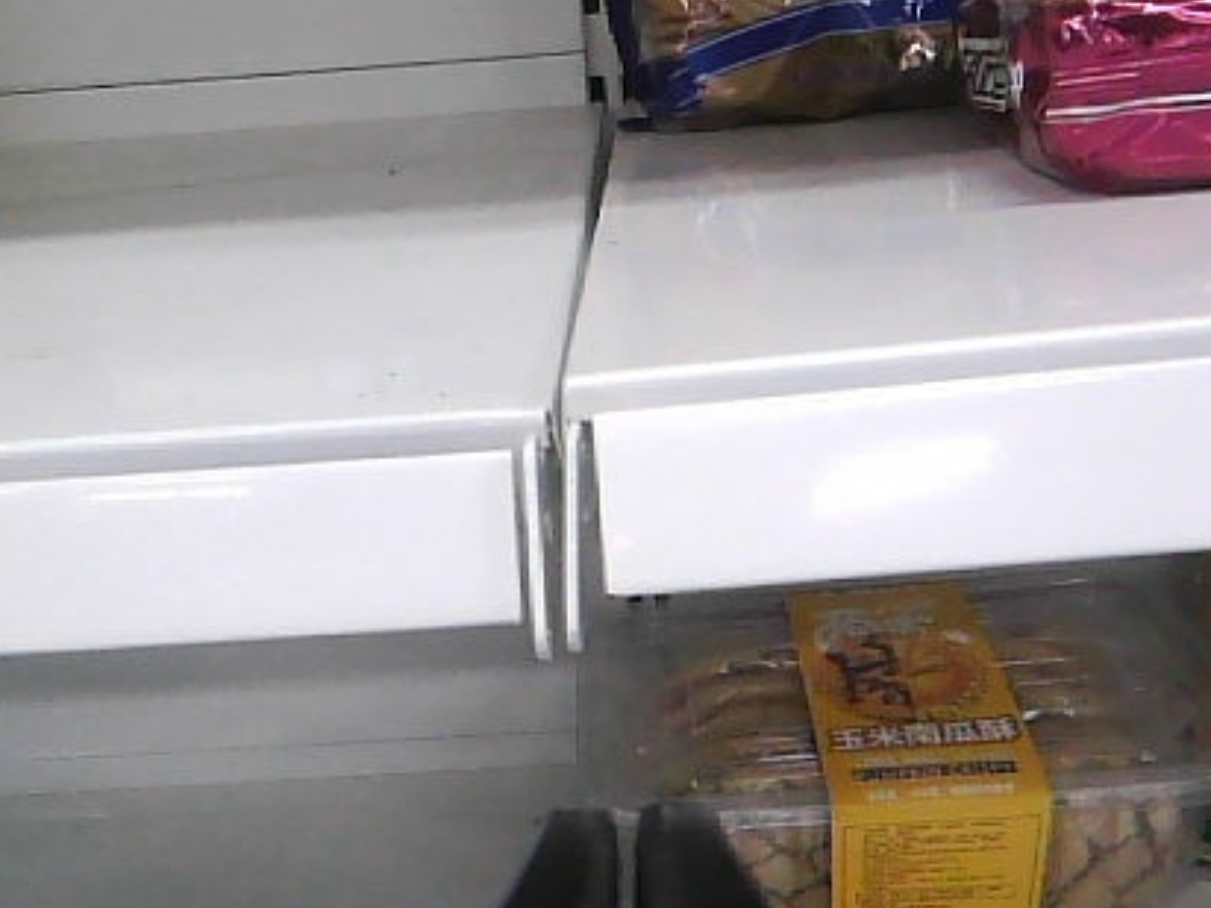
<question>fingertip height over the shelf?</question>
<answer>about 31.1 centimeters</answer>
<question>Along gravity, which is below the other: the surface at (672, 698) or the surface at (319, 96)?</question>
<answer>the surface at (672, 698)</answer>
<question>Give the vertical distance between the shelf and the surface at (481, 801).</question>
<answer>about 0.0 centimeters</answer>
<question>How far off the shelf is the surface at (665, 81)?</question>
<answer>about 31.3 centimeters</answer>
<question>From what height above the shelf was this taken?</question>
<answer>about 39.3 centimeters</answer>
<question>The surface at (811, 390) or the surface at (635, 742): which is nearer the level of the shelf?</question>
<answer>the surface at (635, 742)</answer>
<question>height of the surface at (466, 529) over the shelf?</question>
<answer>about 28.8 centimeters</answer>
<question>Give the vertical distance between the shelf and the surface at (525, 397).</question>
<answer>about 30.3 centimeters</answer>
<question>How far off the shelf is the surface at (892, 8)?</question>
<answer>about 33.0 centimeters</answer>
